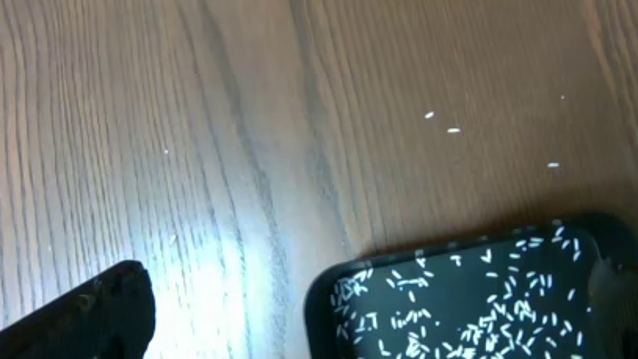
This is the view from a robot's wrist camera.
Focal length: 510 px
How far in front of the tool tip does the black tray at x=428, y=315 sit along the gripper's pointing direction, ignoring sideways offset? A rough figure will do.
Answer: roughly 15 centimeters
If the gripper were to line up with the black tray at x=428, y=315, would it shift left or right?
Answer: right
